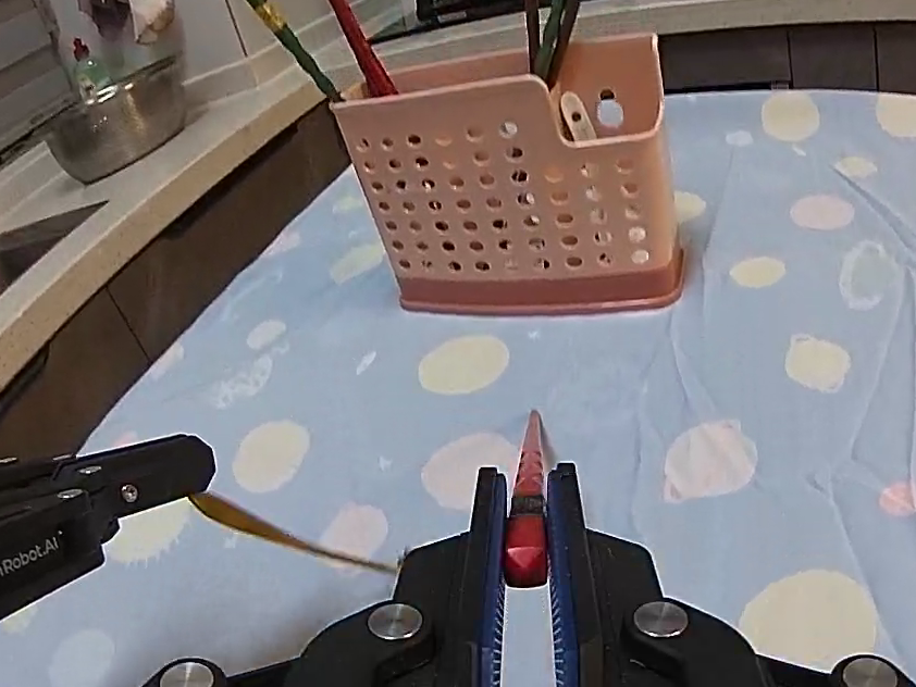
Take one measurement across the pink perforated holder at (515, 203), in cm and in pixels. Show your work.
True size: about 15.9 cm
Edges: (492, 53), (523, 314)
Apparent size = sqrt((523 - 492)^2 + (314 - 53)^2) = 263 px
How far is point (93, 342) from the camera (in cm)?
58.9
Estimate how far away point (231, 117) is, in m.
0.856
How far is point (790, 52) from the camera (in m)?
0.781
